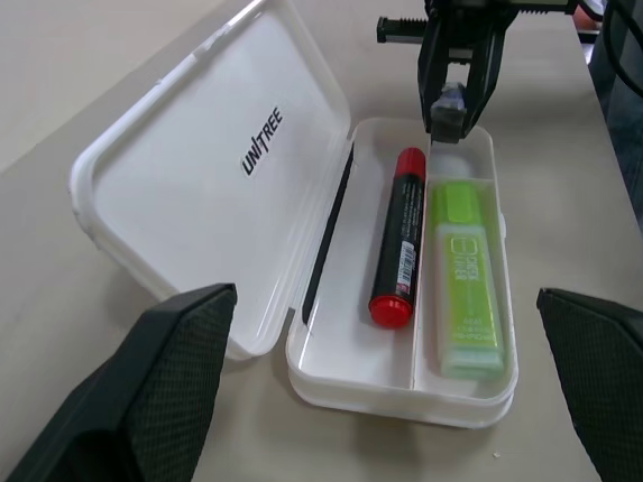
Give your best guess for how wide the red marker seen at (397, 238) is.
About 1.8 centimeters, judging by the image.
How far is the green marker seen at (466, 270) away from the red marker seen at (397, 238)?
My estimate is 3.4 centimeters.
